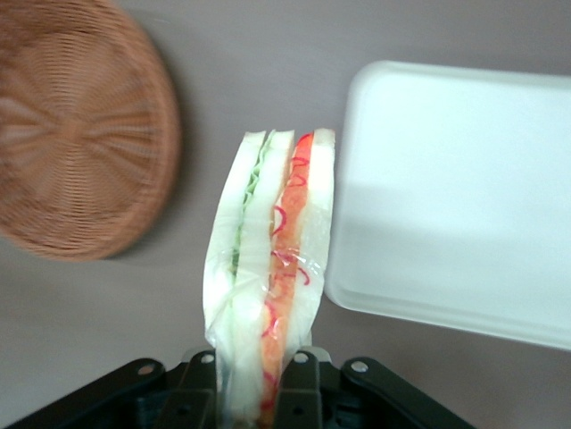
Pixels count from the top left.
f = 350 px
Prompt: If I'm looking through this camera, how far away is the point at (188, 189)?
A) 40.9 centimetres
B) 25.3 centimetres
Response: A

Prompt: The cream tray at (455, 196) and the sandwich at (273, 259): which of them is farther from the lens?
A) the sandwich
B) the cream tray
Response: B

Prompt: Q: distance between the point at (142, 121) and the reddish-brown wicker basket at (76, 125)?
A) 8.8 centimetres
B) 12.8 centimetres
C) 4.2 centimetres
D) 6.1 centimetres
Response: A

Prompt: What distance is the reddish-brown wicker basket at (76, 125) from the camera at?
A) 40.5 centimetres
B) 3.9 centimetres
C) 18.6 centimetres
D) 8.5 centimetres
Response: A

